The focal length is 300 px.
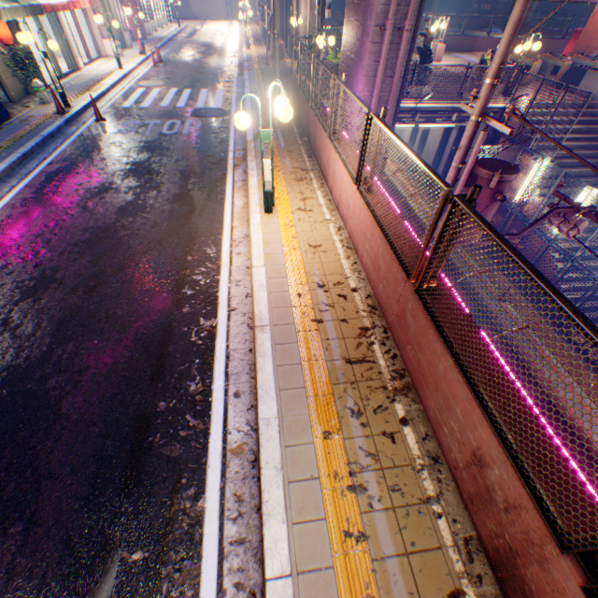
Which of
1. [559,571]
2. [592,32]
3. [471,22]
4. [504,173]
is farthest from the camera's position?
[471,22]

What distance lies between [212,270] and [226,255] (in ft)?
1.62

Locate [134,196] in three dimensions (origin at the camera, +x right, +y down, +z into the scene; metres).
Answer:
(-4.07, -2.52, 7.38)

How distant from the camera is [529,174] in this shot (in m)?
13.0

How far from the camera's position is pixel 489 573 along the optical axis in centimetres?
260

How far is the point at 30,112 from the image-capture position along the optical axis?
430 inches

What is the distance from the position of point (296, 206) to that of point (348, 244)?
1.77 metres

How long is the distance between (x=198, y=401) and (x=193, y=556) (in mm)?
1539

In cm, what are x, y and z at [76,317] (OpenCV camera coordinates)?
(-351, 29, 471)

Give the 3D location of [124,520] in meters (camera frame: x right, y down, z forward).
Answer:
(-1.73, 2.20, 2.96)

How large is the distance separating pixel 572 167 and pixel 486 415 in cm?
1699

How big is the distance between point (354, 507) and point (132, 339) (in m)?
3.68

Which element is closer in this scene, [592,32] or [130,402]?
[130,402]

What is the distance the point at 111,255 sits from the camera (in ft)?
19.0

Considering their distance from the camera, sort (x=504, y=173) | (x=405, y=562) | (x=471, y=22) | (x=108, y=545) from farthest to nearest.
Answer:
(x=471, y=22)
(x=504, y=173)
(x=108, y=545)
(x=405, y=562)

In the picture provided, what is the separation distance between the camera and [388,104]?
9625mm

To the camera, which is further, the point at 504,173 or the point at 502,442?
the point at 504,173

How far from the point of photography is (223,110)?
12602mm

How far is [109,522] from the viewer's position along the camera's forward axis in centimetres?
295

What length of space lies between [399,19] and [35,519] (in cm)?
1263

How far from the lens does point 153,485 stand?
10.4ft

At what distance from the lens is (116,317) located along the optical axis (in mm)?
4738

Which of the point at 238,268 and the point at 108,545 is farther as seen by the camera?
the point at 238,268
